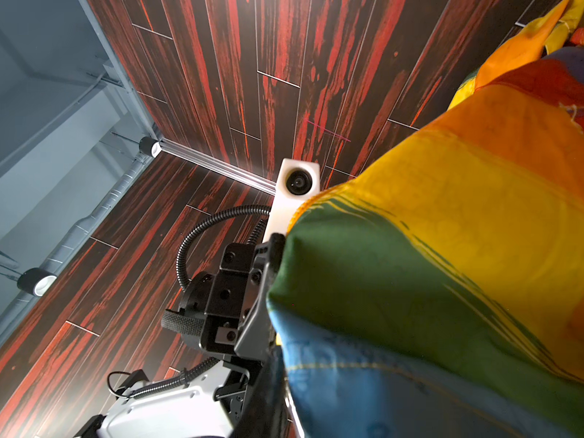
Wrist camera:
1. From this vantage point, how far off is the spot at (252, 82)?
approx. 0.632 meters
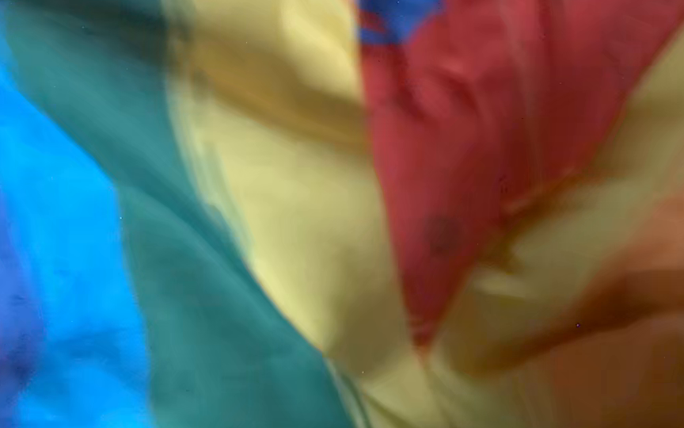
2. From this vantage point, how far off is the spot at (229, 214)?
approx. 0.118 meters
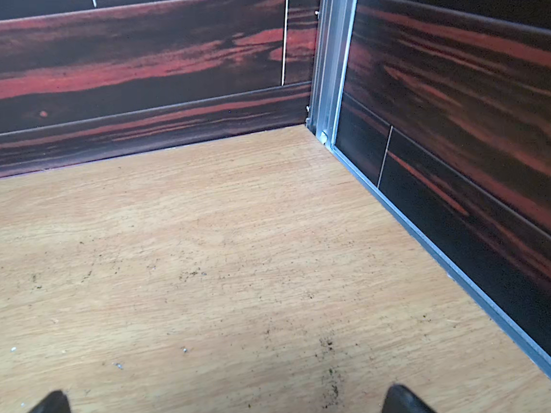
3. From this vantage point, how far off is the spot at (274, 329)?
approx. 0.225 meters
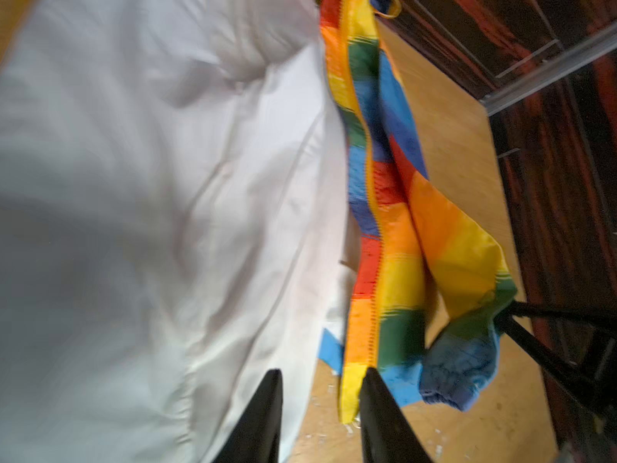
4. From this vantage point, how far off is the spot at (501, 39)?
approx. 0.497 meters
